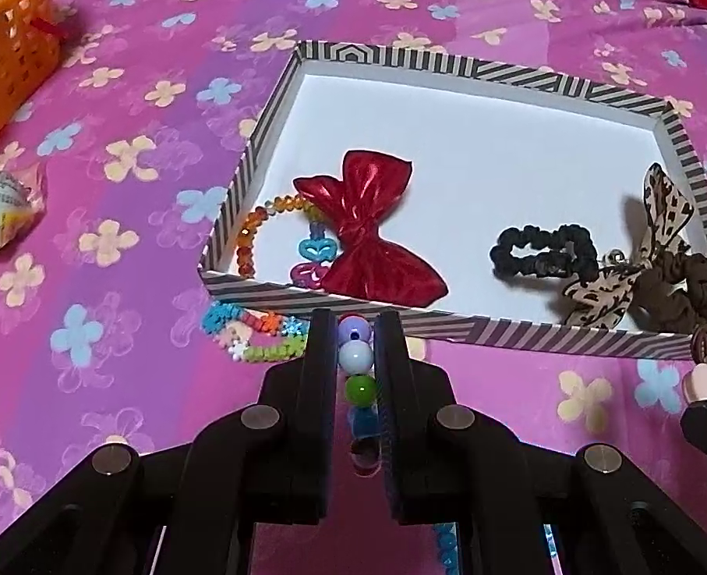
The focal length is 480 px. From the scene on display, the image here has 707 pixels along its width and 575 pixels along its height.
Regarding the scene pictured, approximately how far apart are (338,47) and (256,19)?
157 mm

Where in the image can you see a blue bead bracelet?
(446, 549)

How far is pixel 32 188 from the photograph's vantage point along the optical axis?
30.2 cm

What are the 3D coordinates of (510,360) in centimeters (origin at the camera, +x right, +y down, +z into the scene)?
(8.9, 4.3, 26.1)

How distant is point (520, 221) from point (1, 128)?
1.550 ft

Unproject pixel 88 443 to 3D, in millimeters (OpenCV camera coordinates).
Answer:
(-145, 92, 230)

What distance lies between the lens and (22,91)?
1.223ft

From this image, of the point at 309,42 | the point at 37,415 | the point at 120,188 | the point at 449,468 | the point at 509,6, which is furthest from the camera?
the point at 509,6

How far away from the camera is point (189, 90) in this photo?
382 millimetres

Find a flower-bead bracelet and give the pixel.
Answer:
(253, 332)

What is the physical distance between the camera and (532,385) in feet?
0.831

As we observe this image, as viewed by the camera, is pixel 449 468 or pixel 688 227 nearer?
pixel 449 468

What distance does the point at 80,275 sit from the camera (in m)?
0.284

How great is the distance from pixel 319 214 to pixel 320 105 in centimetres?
11.7

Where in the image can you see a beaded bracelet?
[260,217]

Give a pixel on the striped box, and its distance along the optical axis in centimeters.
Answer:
(561, 332), 23.4 centimeters

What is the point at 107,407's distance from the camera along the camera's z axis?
0.793 ft

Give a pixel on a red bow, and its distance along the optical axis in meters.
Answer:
(370, 233), 0.279 meters

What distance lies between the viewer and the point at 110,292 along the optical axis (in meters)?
0.278

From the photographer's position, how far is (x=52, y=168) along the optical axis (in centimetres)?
32.6

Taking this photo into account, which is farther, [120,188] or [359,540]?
[120,188]

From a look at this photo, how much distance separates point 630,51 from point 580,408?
43.4 centimetres

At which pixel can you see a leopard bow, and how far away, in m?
(639, 264), 0.262 m
